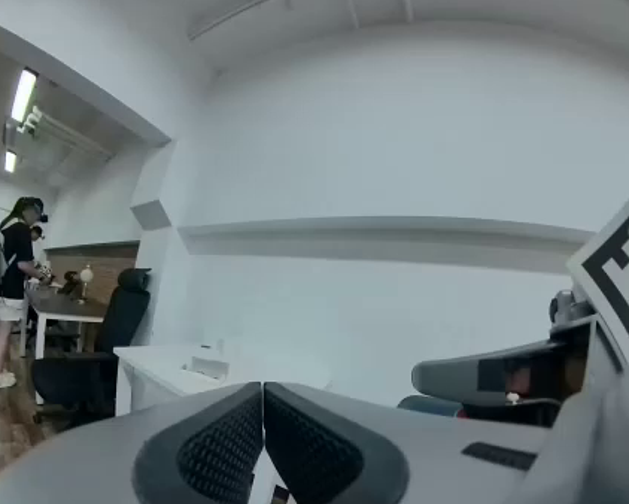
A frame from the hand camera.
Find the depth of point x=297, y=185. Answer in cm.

That's 110.2 centimeters.

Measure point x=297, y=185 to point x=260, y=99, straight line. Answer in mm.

847 millimeters or so.

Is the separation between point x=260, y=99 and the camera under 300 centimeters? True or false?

True.

